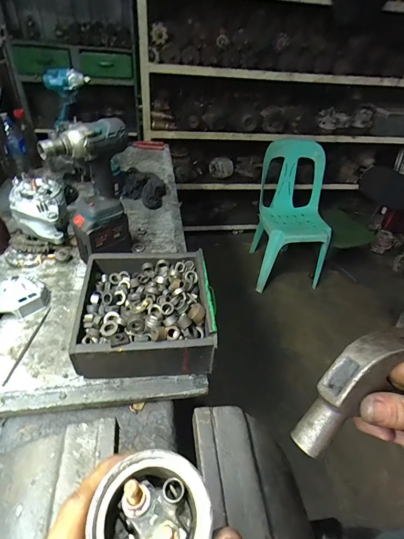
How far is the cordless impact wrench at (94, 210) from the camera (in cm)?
69.8
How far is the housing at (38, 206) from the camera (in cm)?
79.4
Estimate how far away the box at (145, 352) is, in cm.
63.8
